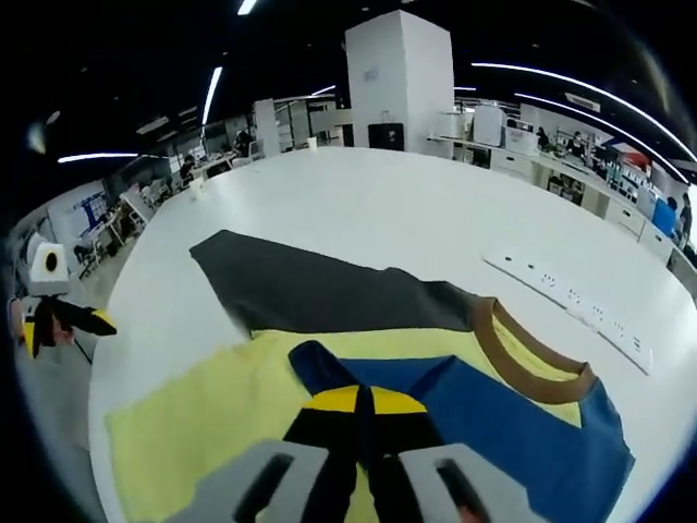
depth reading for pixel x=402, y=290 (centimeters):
22
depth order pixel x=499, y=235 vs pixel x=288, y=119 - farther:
pixel x=288, y=119
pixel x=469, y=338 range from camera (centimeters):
17
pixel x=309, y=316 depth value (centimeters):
20
